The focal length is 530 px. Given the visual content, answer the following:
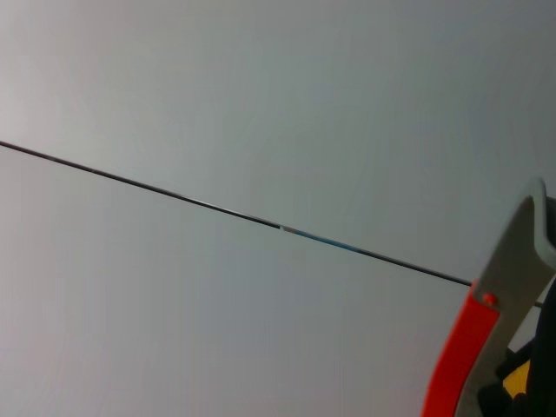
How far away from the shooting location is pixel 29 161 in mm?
550

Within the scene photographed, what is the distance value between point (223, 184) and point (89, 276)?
0.159 meters

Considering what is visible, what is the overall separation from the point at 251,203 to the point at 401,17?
0.216 m

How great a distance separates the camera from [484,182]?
0.443 m

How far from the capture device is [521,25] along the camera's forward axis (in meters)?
0.456

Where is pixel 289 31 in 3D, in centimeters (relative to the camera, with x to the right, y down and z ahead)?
(1.7, -17.0, 50.3)

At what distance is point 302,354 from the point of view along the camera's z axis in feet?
1.500

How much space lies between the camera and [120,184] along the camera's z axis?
521mm

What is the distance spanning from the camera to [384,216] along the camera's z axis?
1.500 ft

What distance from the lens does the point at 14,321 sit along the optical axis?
0.530 metres

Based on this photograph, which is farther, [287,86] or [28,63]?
[28,63]

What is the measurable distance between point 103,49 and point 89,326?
0.279 meters

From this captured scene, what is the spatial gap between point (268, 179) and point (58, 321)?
0.247m

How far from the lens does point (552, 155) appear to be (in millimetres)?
433

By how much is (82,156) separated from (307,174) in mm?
231

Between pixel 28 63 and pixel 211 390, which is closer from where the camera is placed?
pixel 211 390

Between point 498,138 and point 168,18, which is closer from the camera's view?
point 498,138

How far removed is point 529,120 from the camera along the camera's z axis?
44.3 cm

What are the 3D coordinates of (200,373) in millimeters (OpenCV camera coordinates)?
(-64, 146, 477)

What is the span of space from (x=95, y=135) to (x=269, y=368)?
0.937ft

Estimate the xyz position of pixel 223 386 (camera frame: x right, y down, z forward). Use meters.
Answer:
(-0.043, 0.155, 0.470)
